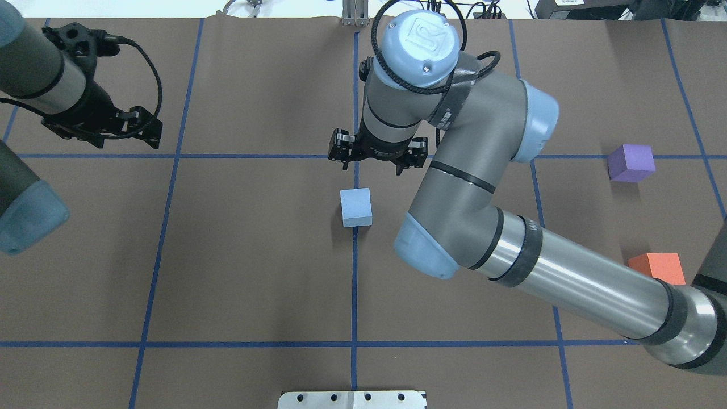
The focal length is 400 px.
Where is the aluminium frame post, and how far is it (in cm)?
(355, 12), 99.2 cm
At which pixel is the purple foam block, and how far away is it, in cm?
(631, 163), 83.4 cm
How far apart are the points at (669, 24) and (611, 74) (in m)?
0.244
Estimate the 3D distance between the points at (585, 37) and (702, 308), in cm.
82.5
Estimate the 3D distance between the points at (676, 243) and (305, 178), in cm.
80.0
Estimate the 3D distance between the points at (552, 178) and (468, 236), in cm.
58.2
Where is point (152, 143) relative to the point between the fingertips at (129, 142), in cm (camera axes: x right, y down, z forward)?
5.0, 0.4, -2.1
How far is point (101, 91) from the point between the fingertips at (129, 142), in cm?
14.2
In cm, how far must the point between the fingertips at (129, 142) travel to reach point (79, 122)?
14.6
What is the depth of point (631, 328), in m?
0.442
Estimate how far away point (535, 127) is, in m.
0.391
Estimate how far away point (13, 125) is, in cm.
90.3
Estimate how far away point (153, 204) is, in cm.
85.3
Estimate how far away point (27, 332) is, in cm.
75.4
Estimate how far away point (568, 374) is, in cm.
74.3
